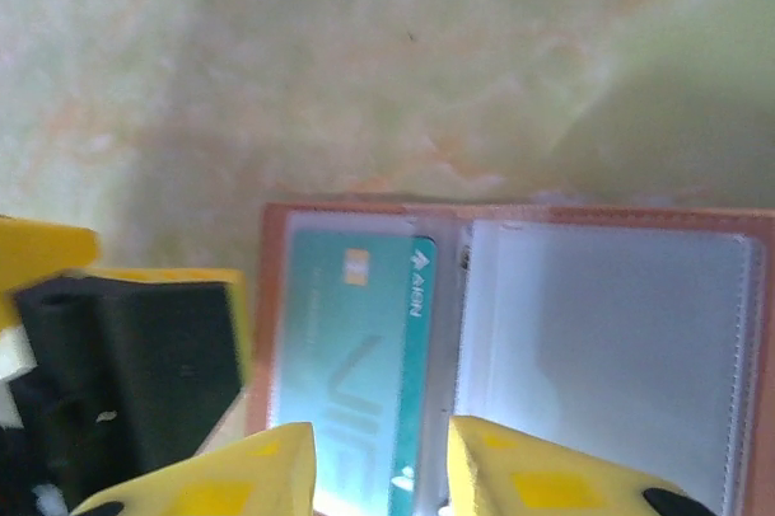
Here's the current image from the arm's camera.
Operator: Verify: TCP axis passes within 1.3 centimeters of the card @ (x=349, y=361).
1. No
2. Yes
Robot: 1
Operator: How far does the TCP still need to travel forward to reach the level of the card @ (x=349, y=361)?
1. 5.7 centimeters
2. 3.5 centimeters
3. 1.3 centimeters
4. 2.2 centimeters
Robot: 1
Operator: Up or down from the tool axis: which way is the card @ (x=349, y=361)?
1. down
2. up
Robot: 1
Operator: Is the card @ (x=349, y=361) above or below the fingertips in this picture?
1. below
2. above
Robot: 2
